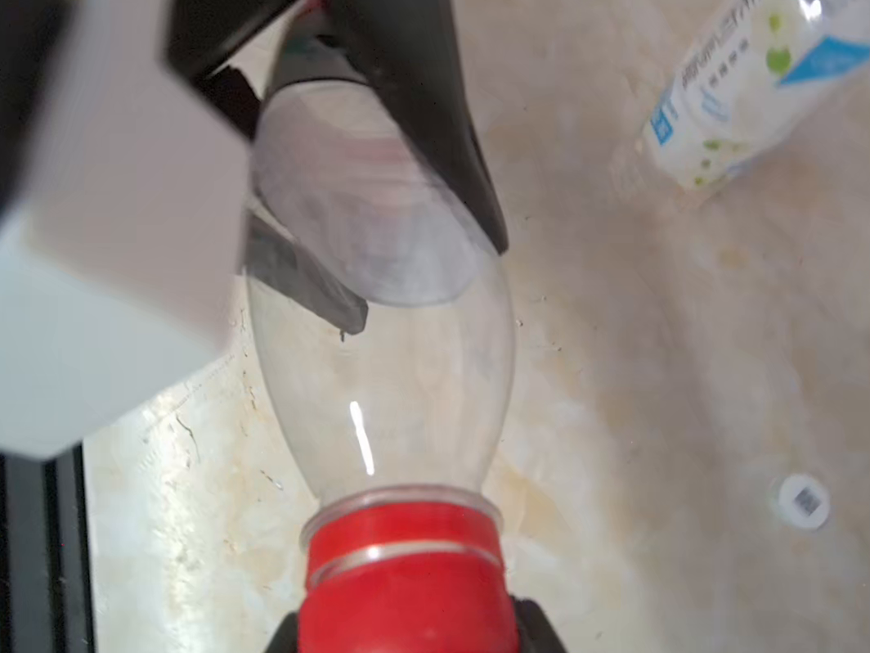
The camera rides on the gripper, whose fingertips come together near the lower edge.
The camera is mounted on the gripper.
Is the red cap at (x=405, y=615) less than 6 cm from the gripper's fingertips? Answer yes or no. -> yes
